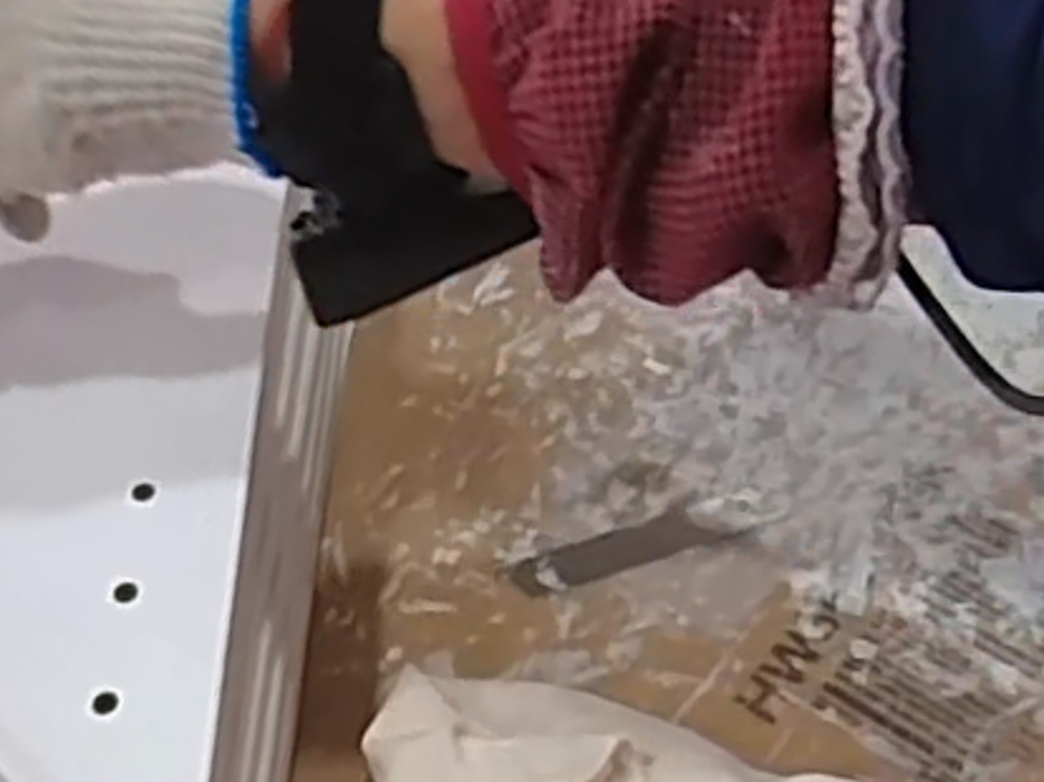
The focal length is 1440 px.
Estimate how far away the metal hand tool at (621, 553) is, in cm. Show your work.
Edge pixels: (508, 582), (758, 509)
True size across the view ≈ 9.2 cm
Size in the image = √((758 - 508)² + (582 - 509)²) = 260 px
Depth = focal length · true size / size in the image = 1440 · 9.2 / 260 = 51.0 cm
